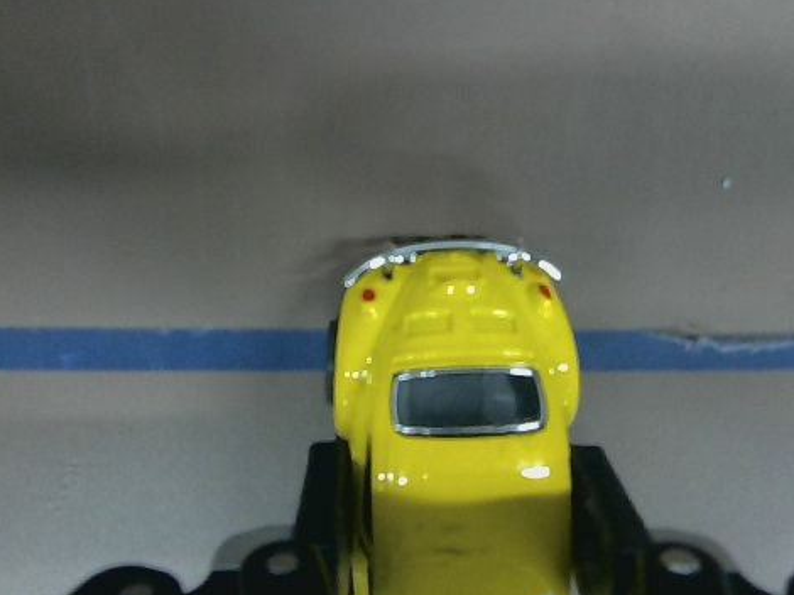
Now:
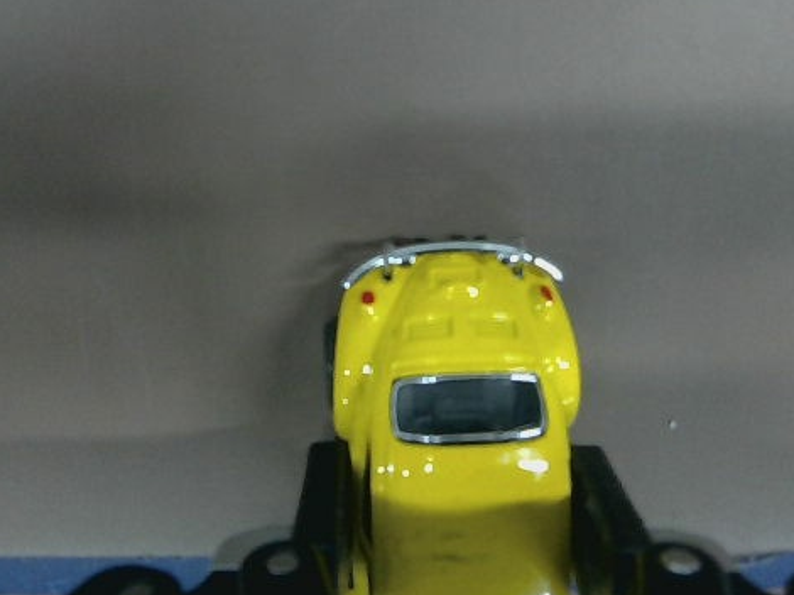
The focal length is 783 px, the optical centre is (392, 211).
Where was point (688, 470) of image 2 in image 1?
[737, 248]
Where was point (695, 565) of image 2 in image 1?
on the gripper
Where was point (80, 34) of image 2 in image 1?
out of view
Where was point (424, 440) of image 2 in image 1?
moved
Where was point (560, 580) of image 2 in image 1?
on the gripper
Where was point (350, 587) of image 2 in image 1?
on the gripper
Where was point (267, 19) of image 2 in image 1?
out of view
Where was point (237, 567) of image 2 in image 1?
on the gripper
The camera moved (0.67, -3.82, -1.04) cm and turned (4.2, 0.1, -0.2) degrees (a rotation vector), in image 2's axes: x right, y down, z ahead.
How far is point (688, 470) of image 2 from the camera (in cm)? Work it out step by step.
Match in image 1: (737, 248)
Lens distortion: small
Without the rotation = (737, 248) rotated by (-4.2, -0.1, 0.2) degrees = (737, 307)
Shift in y = 307 - 470 = -163 px
Pixels from centre = 307 - 211 = 96 px
Depth = (focal length * move down - pixels from centre * move ahead) / shift = (783 * (-3.82) - 96 * (-1.04)) / (-163) = (-2991.06 - (-99.84)) / (-163) = -2891.22 / (-163) = 17.7 cm
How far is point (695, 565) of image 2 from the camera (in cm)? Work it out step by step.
Match in image 1: it moves with the camera, so can't triangulate
Depth by eye ≈ 10.7 cm
